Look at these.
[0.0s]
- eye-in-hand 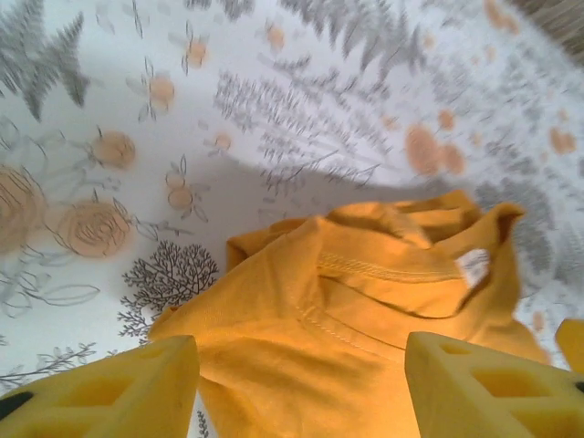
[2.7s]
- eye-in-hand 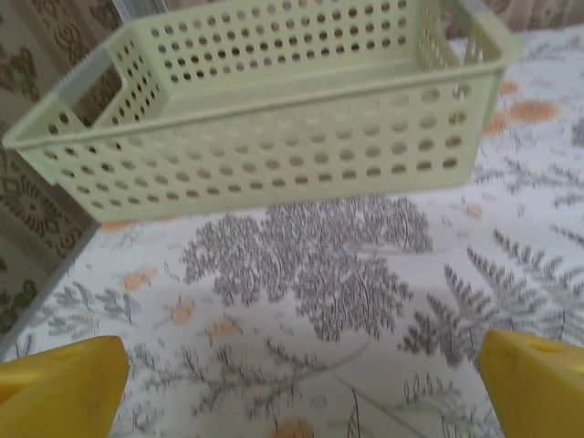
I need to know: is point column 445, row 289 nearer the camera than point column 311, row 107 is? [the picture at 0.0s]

Yes.

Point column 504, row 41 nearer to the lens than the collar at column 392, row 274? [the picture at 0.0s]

No.

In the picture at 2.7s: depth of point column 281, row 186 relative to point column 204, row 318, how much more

Point column 281, row 186 is farther by 35 mm.

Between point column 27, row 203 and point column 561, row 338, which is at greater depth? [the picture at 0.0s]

Point column 561, row 338 is further.

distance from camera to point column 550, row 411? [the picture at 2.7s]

Depth: 69 mm.

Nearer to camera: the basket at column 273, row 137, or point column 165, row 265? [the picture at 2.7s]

The basket at column 273, row 137 is closest.

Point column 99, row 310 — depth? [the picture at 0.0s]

Its depth is about 158 mm.

